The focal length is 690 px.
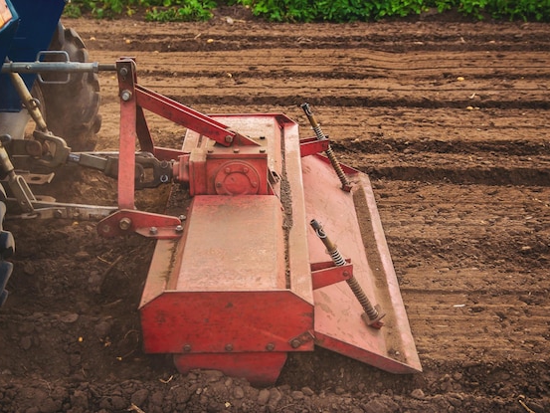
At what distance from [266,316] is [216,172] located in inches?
31.9

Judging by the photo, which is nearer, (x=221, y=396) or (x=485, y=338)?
(x=221, y=396)

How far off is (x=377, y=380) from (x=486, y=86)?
4076 millimetres

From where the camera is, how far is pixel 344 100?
20.0 feet

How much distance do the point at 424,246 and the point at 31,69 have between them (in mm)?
2433

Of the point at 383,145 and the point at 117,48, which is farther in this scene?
the point at 117,48

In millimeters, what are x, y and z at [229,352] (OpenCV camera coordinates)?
(-193, 617, 2898)

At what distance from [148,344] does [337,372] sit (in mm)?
869

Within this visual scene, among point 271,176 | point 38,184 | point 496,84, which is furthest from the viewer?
point 496,84

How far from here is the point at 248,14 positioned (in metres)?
8.34

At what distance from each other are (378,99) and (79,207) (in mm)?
3441

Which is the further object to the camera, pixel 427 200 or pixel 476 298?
pixel 427 200

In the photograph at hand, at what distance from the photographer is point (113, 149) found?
16.8ft

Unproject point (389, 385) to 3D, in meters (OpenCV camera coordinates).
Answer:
(0.52, 0.81, 3.10)

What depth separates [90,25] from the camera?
8107 mm

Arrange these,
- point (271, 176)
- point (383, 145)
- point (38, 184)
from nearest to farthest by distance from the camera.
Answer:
point (271, 176)
point (38, 184)
point (383, 145)

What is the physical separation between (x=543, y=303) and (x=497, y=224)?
2.57 feet

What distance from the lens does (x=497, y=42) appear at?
7485mm

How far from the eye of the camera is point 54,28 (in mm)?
3715

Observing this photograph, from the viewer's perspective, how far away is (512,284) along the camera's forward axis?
385 cm

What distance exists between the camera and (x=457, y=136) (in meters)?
5.42

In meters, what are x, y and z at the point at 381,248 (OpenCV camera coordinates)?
(0.61, 0.24, 3.95)

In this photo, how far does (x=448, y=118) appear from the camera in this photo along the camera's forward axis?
574 centimetres
